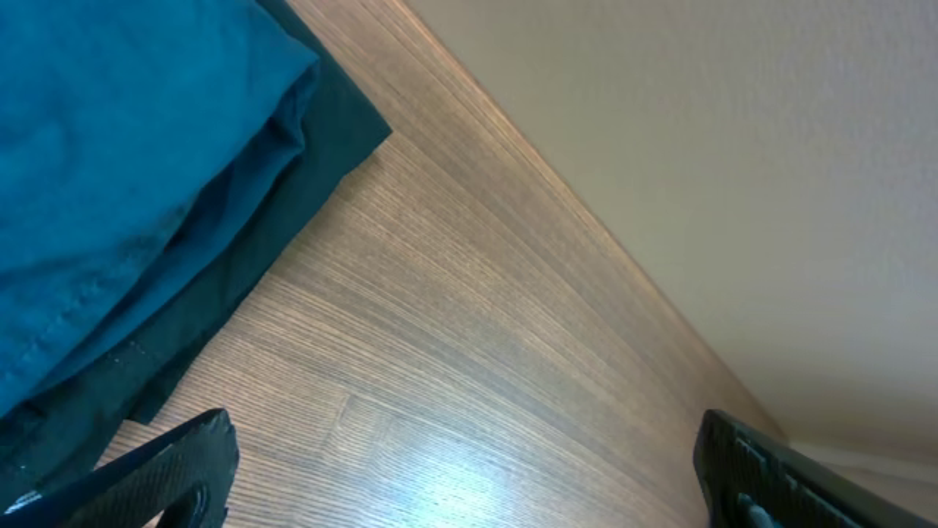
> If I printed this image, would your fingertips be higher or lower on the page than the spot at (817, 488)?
higher
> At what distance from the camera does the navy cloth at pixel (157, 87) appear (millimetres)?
152 mm
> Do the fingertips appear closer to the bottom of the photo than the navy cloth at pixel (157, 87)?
yes
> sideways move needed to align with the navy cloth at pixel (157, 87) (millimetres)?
100 mm to the left
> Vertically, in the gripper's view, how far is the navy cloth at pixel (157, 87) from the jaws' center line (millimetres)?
57 mm up
